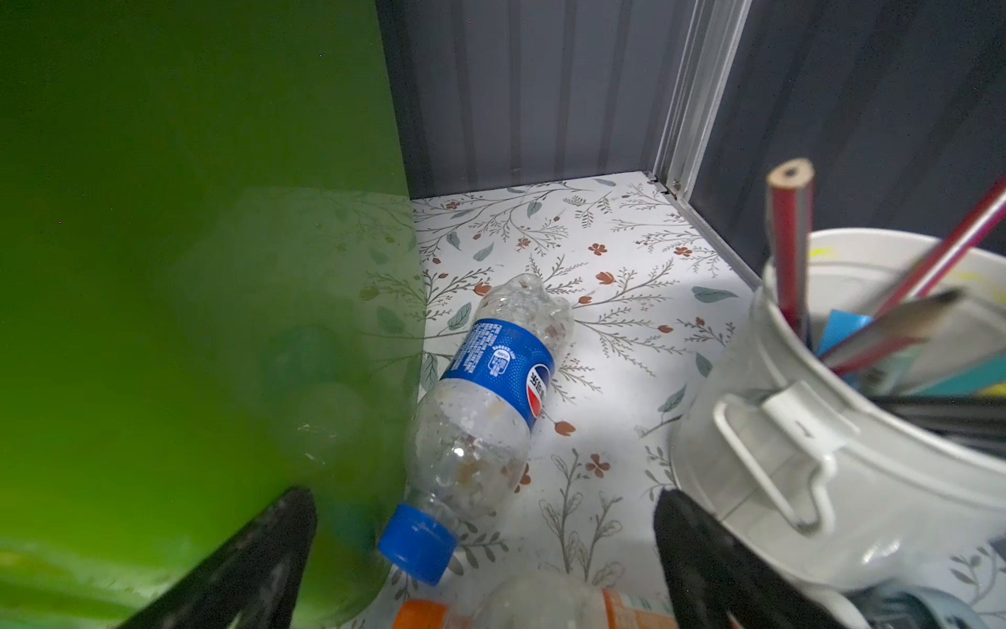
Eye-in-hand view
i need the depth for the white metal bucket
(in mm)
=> 106 millimetres
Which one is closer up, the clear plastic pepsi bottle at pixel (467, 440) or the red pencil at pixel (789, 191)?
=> the red pencil
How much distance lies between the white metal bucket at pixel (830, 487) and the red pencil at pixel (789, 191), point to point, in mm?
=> 89 millimetres
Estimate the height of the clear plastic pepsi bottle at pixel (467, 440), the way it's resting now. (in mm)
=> 59 millimetres
